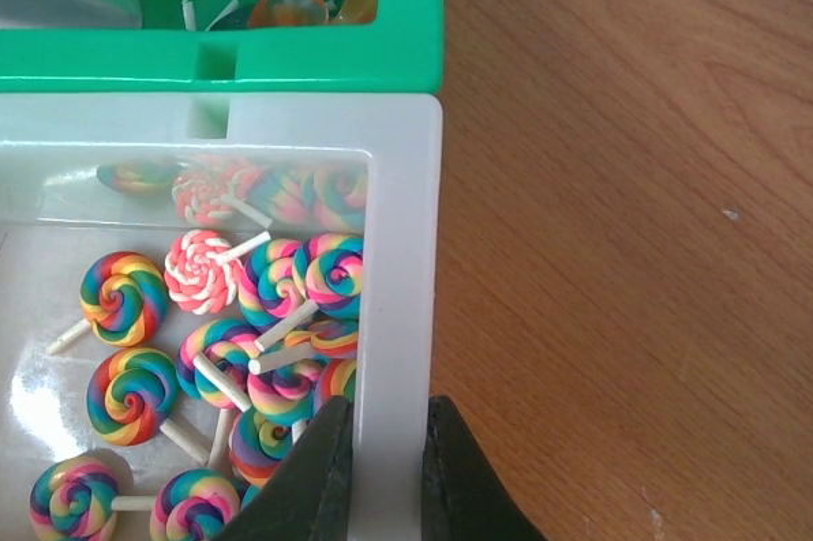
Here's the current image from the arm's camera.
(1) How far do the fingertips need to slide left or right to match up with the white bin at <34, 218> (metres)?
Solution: left by 0.106 m
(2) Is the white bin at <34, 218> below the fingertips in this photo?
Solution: no
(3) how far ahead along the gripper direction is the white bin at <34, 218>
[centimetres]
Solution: about 7.1 cm
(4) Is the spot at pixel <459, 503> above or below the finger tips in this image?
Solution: below
